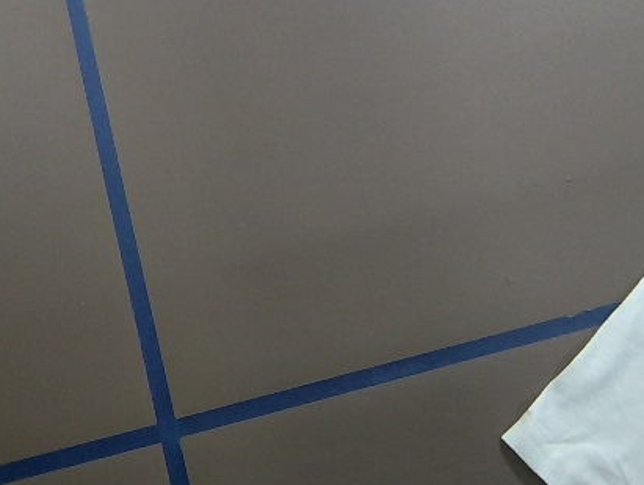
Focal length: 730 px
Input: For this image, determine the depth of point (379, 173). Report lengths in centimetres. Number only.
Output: 42
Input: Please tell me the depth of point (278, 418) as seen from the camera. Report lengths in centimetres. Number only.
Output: 40
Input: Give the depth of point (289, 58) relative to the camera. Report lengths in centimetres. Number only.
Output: 43
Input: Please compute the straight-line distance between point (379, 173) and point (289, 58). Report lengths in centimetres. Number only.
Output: 9
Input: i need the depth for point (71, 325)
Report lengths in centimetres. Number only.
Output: 40
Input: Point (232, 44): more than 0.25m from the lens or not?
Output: yes
